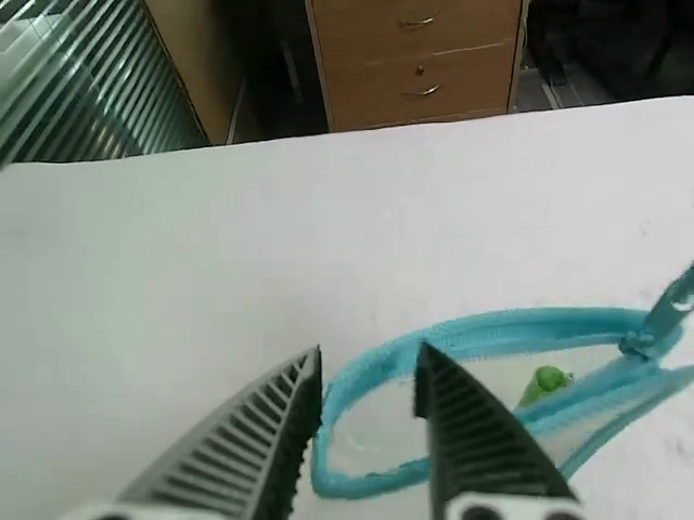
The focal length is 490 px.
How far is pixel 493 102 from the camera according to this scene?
4.411 feet

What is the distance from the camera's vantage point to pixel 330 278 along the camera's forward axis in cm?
42.9

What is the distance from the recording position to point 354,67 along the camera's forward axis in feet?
4.03

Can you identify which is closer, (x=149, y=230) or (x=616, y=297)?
(x=616, y=297)

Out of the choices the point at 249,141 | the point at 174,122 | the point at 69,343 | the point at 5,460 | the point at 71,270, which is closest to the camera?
the point at 5,460

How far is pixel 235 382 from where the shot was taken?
1.224 ft

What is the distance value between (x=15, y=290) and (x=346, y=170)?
1.117 feet

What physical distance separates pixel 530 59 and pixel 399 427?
2.00 meters

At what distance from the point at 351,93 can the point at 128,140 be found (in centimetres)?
58.8

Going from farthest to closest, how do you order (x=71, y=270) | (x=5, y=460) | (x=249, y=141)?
1. (x=249, y=141)
2. (x=71, y=270)
3. (x=5, y=460)

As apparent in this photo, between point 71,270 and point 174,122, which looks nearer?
point 71,270

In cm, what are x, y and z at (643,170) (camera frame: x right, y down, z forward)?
(28.1, -8.6, 46.8)

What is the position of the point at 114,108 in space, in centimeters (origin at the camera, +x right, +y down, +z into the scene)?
(-42.7, -27.7, 89.6)

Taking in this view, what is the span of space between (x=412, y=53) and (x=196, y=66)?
52.5 cm

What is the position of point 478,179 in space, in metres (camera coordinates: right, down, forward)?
(0.129, -0.081, 0.488)

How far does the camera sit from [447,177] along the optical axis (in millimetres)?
496

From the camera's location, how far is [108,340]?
413 mm

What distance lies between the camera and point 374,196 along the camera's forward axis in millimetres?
489

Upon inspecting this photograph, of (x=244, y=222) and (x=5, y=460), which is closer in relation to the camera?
(x=5, y=460)

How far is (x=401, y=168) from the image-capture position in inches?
20.15

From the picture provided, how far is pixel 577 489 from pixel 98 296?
1.345 feet

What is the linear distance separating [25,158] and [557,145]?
2.279 ft

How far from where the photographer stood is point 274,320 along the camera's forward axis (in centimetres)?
40.6
